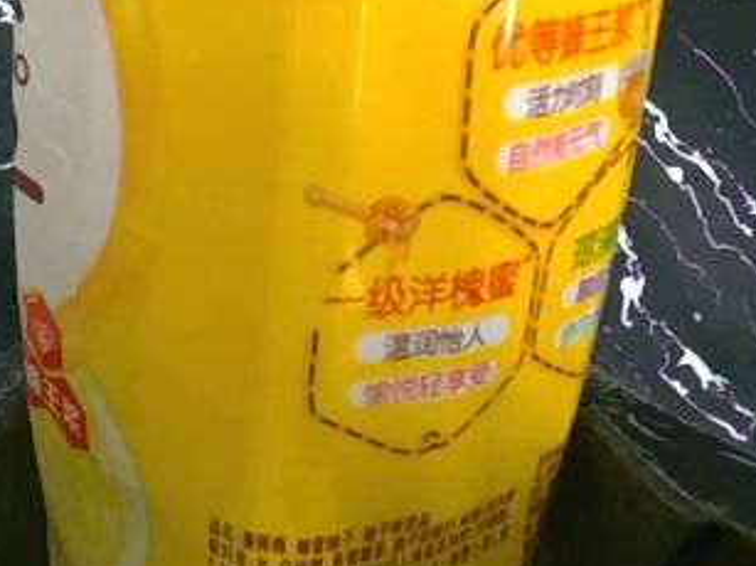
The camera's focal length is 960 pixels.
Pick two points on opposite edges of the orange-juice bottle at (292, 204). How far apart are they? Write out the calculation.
Actual span ≈ 5.4 cm
Opposite edges: (16, 198), (621, 212)
Apparent span = √((621 - 16)² + (212 - 198)²) = 605 px
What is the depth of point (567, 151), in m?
0.077
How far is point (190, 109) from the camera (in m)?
0.071
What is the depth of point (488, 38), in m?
0.069
